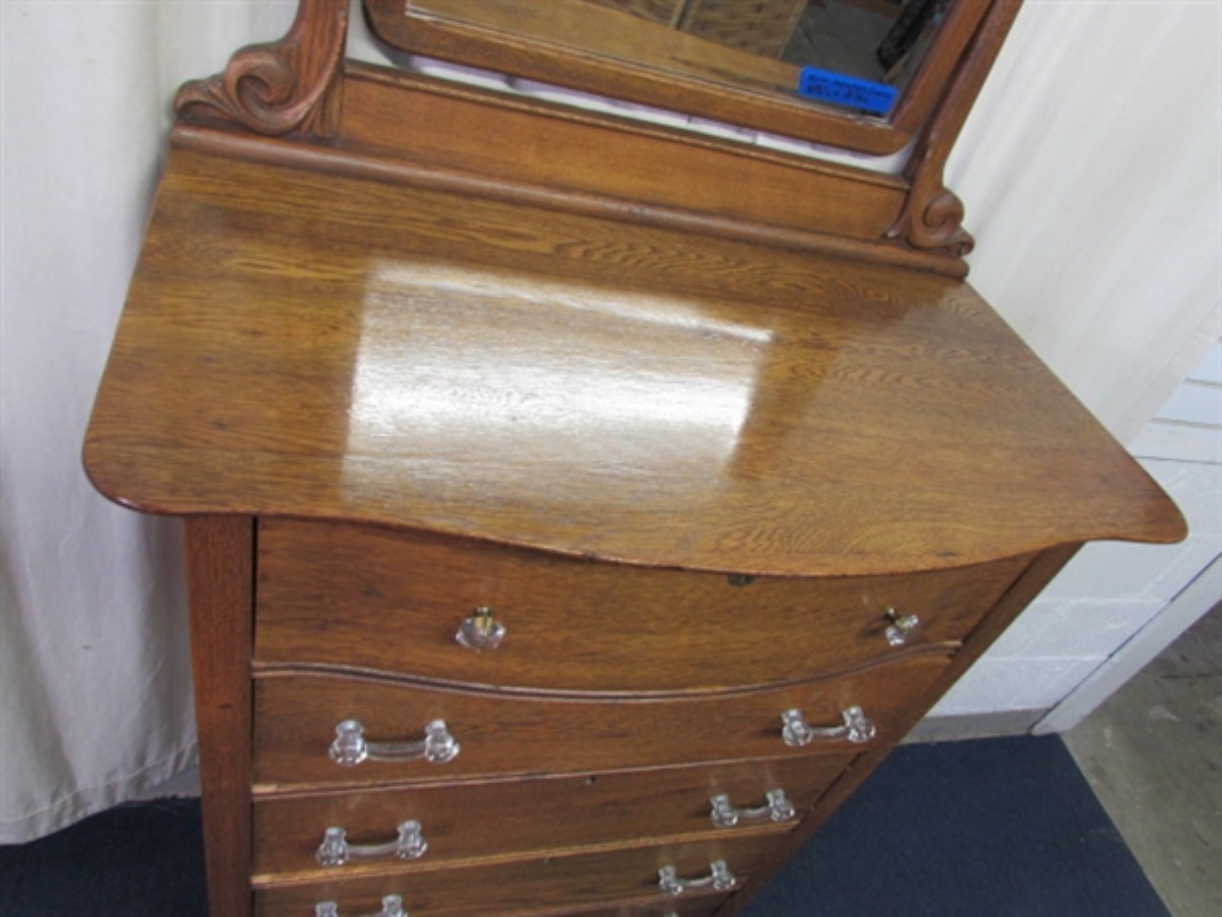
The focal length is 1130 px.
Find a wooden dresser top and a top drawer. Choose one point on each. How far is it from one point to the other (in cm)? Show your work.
Wooden dresser top: at (583, 386), depth ≈ 90.7 cm
Top drawer: at (579, 612), depth ≈ 91.0 cm
Difference across the image ≈ 18.2 cm
Depth difference = 91.0 - 90.7 = 0.3 cm
Total distance = √(difference across the image² + depth difference²) = √(18.2² + 0.3²) = 18.2 cm
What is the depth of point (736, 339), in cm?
101.9
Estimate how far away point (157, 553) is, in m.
1.26
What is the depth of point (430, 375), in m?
0.86
